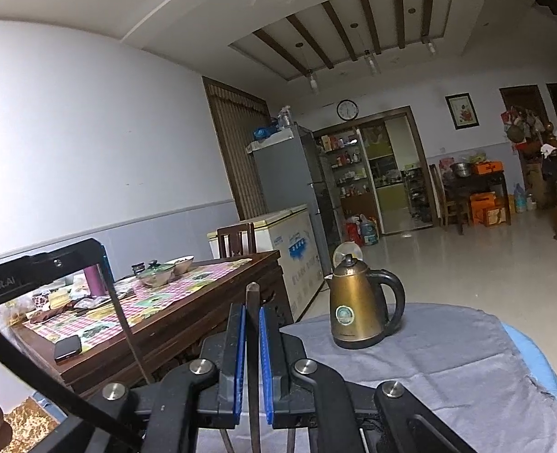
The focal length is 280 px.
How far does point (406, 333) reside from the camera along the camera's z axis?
644 mm

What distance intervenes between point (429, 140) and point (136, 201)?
14.247 ft

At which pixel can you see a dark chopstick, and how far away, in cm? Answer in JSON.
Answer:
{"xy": [253, 373], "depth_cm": 11.0}

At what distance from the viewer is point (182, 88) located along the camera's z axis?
2443 millimetres

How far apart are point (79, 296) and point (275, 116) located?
4085 mm

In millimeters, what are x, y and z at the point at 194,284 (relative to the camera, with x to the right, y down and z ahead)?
(-287, 198, 924)

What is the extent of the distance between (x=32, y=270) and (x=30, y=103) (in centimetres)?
179.9

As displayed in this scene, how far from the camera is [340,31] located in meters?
2.64

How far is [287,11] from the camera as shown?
208.3 cm

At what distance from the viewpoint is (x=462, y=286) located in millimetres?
1888

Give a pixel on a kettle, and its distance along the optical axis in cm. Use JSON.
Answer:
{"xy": [354, 309], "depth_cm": 65.0}

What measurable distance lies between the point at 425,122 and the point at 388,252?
234.2 cm

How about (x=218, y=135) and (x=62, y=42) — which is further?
(x=218, y=135)

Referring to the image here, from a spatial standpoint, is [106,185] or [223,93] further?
[223,93]

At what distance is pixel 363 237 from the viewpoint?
172.77 inches

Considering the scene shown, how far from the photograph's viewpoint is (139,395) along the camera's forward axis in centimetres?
6.4

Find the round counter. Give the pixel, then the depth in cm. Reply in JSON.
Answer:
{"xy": [473, 364], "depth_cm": 42.7}

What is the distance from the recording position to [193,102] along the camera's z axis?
2.56 m

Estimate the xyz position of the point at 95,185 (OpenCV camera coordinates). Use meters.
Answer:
(-1.124, -0.264, 1.463)

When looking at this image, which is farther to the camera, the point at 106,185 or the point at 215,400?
the point at 106,185
